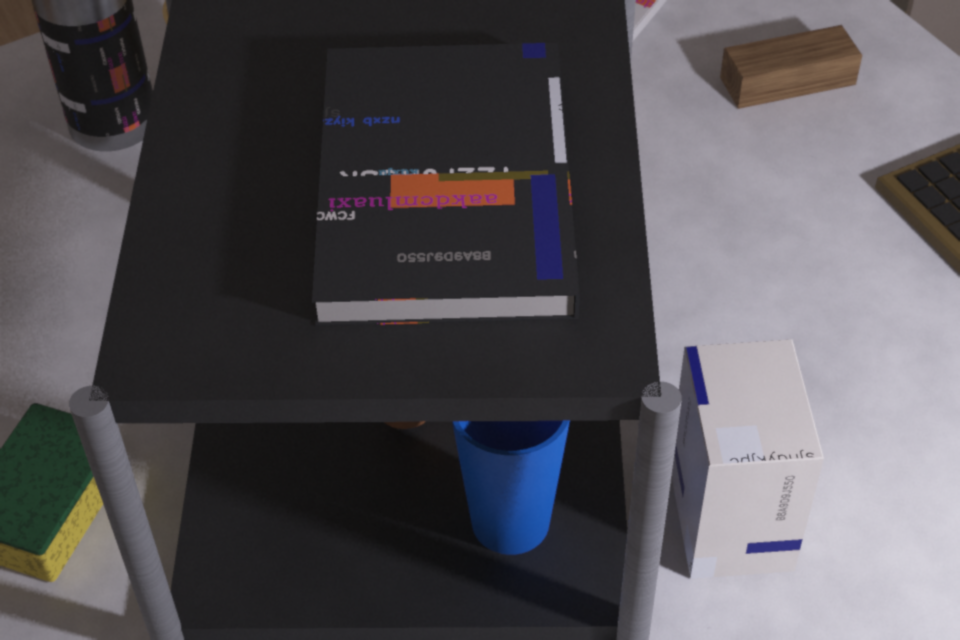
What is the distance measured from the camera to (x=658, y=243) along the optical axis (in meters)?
1.112

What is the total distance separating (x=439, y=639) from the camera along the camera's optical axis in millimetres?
905

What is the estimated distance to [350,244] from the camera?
0.774 meters

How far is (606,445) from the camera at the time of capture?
3.204 ft

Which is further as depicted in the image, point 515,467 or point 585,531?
point 585,531

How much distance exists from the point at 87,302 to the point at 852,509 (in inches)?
20.84

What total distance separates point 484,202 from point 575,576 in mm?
249

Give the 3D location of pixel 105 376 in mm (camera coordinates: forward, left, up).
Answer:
(745, 178, -27)

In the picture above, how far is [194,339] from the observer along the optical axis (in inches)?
29.89

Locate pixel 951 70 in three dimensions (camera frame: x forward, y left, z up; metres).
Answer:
(1.229, -0.369, 0.195)

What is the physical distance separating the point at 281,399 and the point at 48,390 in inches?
13.99

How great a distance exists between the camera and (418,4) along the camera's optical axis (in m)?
0.925

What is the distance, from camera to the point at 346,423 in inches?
39.00

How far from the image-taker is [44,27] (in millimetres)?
1104

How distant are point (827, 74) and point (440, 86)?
1.502 ft

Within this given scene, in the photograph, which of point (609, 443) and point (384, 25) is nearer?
point (384, 25)

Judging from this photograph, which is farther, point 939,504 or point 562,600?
point 939,504
